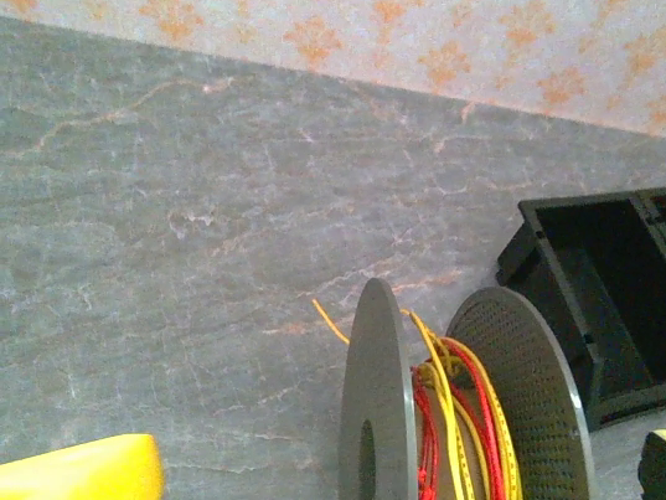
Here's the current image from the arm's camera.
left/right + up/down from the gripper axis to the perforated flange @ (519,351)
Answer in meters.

right 0.055, down 0.055

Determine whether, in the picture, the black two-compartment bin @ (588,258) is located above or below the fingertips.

above

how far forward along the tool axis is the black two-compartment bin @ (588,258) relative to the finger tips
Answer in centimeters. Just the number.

37.4

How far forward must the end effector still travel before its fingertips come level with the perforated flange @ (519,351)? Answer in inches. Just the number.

4.6

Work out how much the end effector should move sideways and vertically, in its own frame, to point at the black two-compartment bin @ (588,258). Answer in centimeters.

right 18.8, down 12.0

